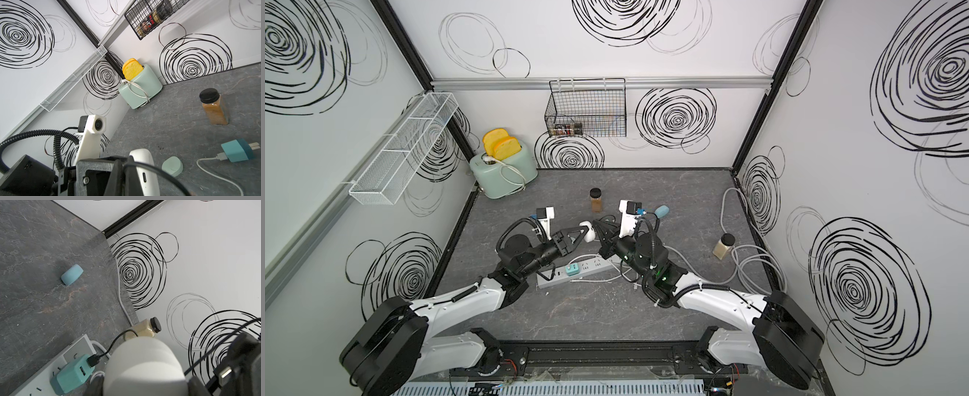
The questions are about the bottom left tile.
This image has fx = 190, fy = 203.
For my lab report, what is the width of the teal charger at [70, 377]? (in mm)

It's about 33 mm across.

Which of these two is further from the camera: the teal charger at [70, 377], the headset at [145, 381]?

The teal charger, it's more distant.

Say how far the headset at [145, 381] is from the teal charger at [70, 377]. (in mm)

approx 216 mm

